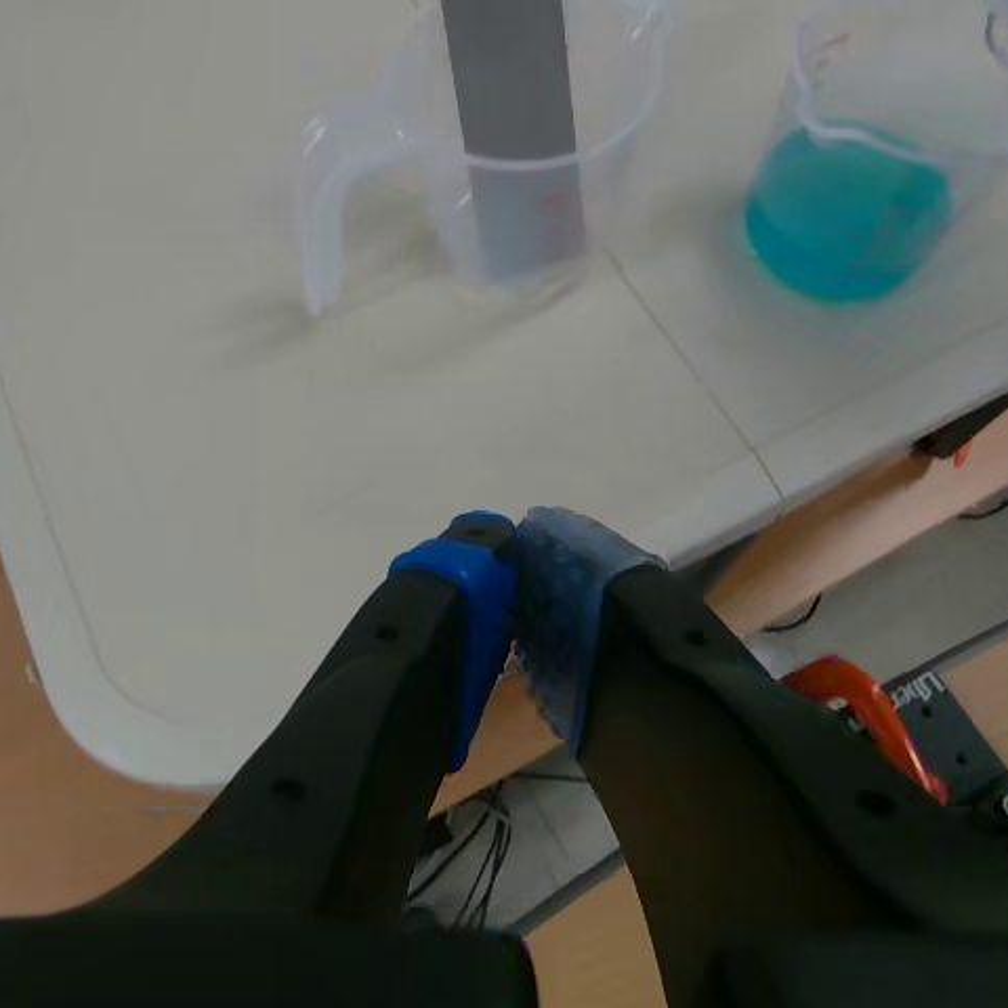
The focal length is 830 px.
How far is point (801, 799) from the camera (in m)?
0.07
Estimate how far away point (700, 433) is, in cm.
31.9
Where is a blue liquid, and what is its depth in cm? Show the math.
Position in the image: (847, 219)
Endpoints: (753, 193), (929, 250)
Size in the image = sqrt((929 - 753)^2 + (250 - 193)^2) = 185 px
Real size: about 6.9 cm
Distance = focal length * real size / size in the image = 830 * 6.9 / 185 = 31.0 cm
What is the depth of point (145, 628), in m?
0.29
